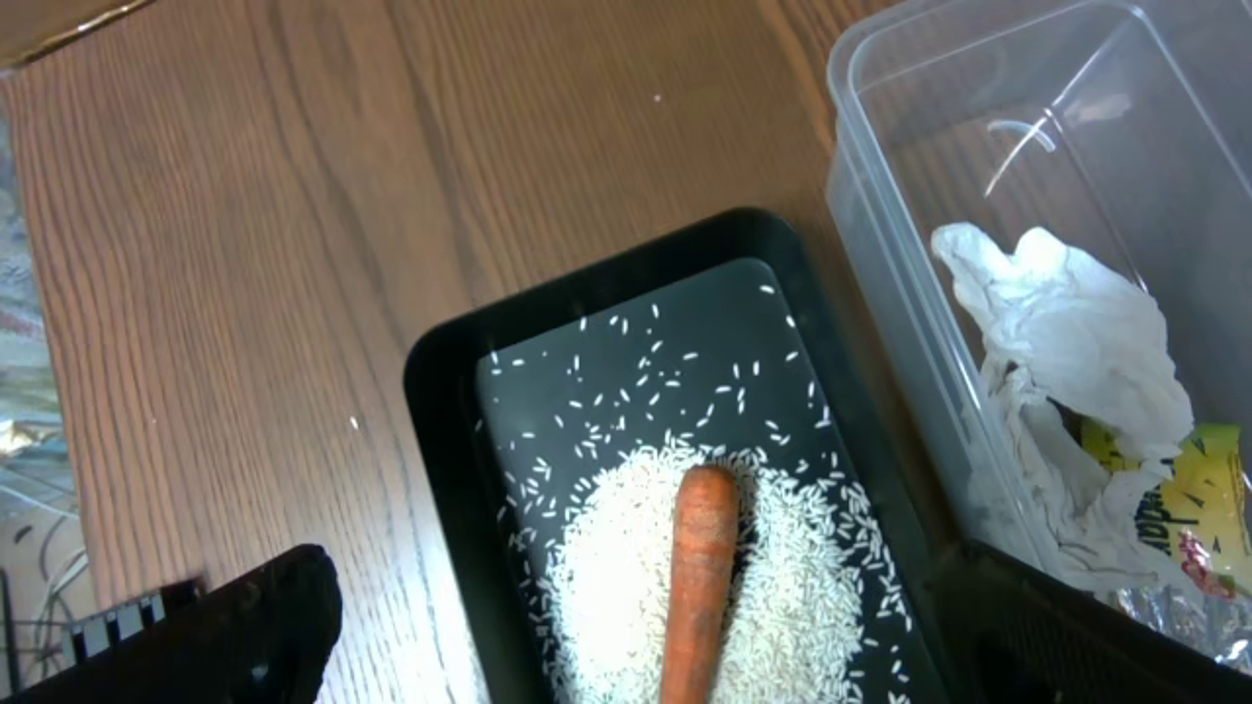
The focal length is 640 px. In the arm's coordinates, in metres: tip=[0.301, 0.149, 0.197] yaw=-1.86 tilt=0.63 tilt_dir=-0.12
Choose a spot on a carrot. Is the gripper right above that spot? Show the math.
Carrot: pixel (707, 511)
Where the gripper would land: (680, 501)
Offset right in the picture ≈ 0.012 m
Offset up in the picture ≈ -0.004 m
Picture right, in the arm's axes = (cos(yaw), sin(yaw)) = (cos(-1.86), sin(-1.86)) = (-0.285, -0.958)
Picture up, in the arm's axes = (-sin(yaw), cos(yaw)) = (0.958, -0.285)
Move = offset right · picture right + offset up · picture up = 0.012 · (-0.285, -0.958) + (-0.004) · (0.958, -0.285) = (-0.007, -0.010) m
Goal = tip + move = (0.301, 0.149) + (-0.007, -0.010) = (0.294, 0.139) m
Length of the move = √((-0.007)² + (-0.010)²) = 0.012 m
Lined up (within 0.02 m)? 0.012 < 0.02, so yes
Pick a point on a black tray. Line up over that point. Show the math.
Black tray: pixel (697, 272)
Where the gripper would land: (680, 501)
Offset right in the picture ≈ 0.008 m
Offset up in the picture ≈ 0.108 m
Picture right, in the arm's axes = (cos(yaw), sin(yaw)) = (cos(-1.86), sin(-1.86)) = (-0.285, -0.958)
Picture up, in the arm's axes = (-sin(yaw), cos(yaw)) = (0.958, -0.285)
Move = offset right · picture right + offset up · picture up = 0.008 · (-0.285, -0.958) + 0.108 · (0.958, -0.285) = (0.101, -0.038) m
Goal = tip + move = (0.301, 0.149) + (0.101, -0.038) = (0.402, 0.111) m
Length of the move = √(0.101² + (-0.038)²) = 0.108 m
Already lined up (within 0.02 m)? 0.108 ≥ 0.02, so no
